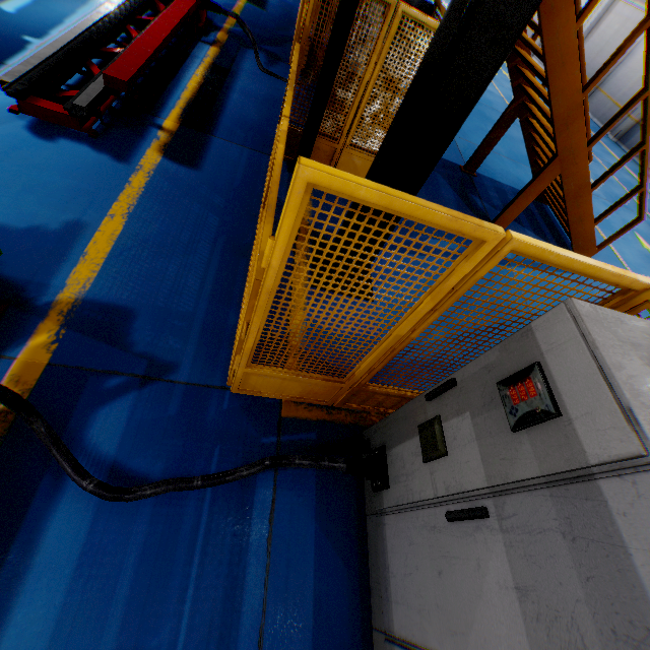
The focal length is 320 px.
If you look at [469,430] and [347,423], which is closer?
[469,430]

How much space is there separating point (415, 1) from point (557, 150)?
3153 mm

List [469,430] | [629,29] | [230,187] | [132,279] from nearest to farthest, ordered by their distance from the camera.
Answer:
[469,430], [132,279], [230,187], [629,29]

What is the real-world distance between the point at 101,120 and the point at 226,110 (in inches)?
80.6

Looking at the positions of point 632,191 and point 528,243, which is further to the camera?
point 632,191

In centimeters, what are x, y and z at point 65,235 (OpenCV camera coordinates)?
(-258, -89, 323)

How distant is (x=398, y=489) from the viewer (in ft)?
7.71

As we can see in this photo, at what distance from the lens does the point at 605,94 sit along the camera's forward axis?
56.9 feet

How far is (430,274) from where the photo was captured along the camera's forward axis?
16.2ft

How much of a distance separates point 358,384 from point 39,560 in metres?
2.37

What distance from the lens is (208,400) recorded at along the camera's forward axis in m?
2.84

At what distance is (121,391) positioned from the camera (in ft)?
8.66

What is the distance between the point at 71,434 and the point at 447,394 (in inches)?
105

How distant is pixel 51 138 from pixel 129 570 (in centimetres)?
461

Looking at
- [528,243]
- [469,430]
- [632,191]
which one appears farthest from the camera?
[632,191]

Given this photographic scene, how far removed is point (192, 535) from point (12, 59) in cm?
636

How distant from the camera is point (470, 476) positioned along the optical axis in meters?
1.75

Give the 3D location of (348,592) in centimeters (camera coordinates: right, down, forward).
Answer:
(18, 200, 243)

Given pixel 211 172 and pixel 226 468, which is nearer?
pixel 226 468

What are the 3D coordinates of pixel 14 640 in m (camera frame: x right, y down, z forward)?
(-1.71, 1.74, 1.79)

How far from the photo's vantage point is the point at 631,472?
1.10 m

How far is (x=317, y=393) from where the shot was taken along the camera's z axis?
9.87 ft

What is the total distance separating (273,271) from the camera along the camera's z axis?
5.44 ft
